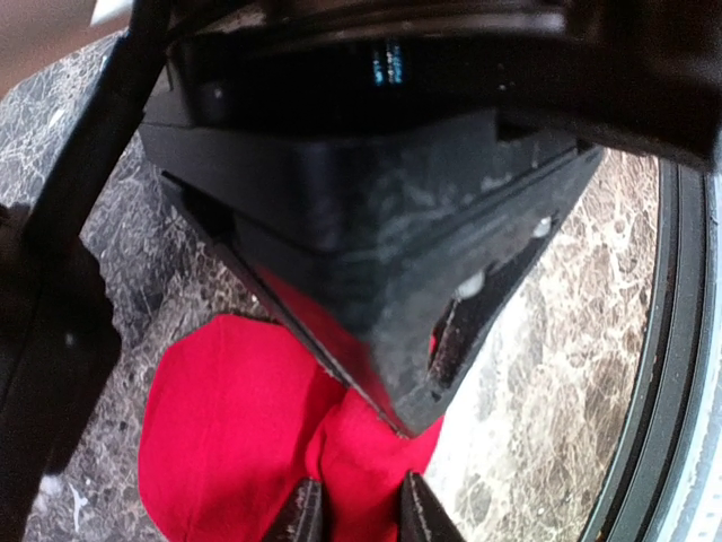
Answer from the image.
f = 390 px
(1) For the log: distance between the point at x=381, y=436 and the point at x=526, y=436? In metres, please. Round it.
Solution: 0.06 m.
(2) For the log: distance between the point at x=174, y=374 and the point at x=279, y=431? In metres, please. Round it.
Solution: 0.03 m.
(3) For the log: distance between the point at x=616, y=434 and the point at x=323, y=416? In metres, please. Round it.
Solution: 0.12 m.
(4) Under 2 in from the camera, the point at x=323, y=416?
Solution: No.
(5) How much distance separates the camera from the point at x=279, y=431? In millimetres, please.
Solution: 101 mm.
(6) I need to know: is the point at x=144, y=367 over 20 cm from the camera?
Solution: No.
